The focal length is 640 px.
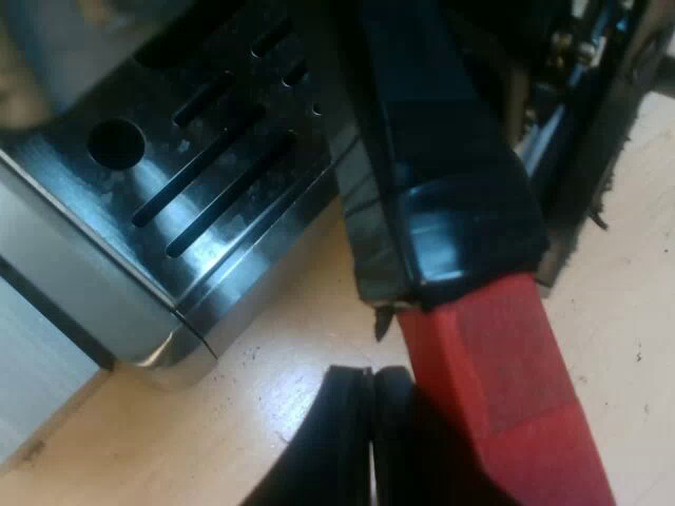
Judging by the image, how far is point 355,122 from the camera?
0.10m

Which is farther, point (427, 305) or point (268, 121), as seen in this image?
point (268, 121)

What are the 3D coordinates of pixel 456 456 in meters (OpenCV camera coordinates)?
(0.014, 0.025, 0.084)

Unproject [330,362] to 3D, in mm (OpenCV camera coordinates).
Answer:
(-7, 42, 288)

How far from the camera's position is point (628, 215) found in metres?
0.35

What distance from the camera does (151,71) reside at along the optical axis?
23.1 cm

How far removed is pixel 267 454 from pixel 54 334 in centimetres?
10.4

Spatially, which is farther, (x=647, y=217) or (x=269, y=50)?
(x=647, y=217)

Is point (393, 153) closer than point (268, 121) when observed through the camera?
Yes

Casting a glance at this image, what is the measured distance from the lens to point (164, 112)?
229mm

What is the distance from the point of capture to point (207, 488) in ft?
0.87

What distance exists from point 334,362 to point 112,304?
108mm

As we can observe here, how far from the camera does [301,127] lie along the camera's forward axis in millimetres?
243

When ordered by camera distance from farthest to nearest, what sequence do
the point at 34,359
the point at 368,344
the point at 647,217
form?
the point at 647,217
the point at 368,344
the point at 34,359

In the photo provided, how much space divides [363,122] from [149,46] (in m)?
0.17

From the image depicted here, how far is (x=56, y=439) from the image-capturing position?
0.25 metres

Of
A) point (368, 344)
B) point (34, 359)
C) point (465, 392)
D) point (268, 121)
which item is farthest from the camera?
point (368, 344)

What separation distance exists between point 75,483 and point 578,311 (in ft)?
0.81

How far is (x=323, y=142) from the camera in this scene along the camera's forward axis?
24.5 cm

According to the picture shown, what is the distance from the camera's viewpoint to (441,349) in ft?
0.29

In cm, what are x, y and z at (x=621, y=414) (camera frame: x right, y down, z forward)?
(13.9, 7.4, 32.6)

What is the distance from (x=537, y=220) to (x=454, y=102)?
2.2 cm
